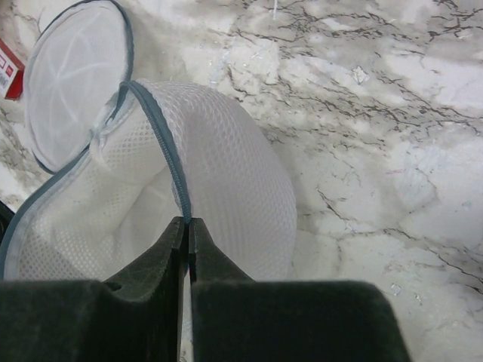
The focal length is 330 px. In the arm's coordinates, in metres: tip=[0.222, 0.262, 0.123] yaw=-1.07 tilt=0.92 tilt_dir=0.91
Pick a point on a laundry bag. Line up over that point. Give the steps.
Laundry bag: pixel (118, 192)
Where the gripper would land: (213, 214)
Error right in the picture ≈ -0.096 m
Error up in the picture ≈ 0.006 m
Picture right, in the arm's axes = (cos(yaw), sin(yaw)) = (cos(-1.07), sin(-1.07)) = (0.480, -0.877)
Picture up, in the arm's axes = (-sin(yaw), cos(yaw)) = (0.877, 0.480)
Move = error right * picture right + error up * picture up = -0.096 * (0.480, -0.877) + 0.006 * (0.877, 0.480) = (-0.041, 0.087) m
Goal = tip + move = (0.222, 0.262) + (-0.041, 0.087) = (0.181, 0.349) m
Length of the move = sqrt((-0.041)^2 + 0.087^2) = 0.096 m
Lined up before the move (within 0.02 m)? 0.096 >= 0.02, so no
